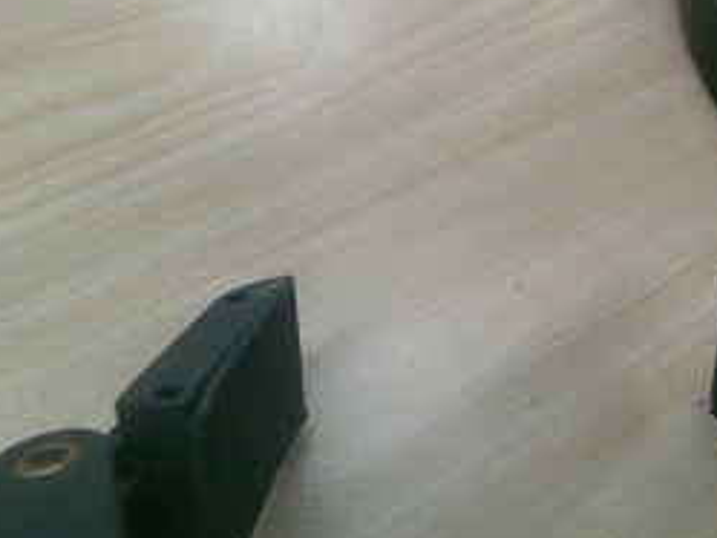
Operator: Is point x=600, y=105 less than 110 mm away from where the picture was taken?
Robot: no
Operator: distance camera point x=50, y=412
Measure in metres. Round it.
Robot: 0.12 m
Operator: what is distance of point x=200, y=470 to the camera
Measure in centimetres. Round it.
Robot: 7 cm
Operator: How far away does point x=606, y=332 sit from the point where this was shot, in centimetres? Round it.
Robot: 12 cm
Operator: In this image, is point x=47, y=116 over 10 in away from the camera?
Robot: no
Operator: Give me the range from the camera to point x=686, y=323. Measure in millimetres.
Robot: 123 mm
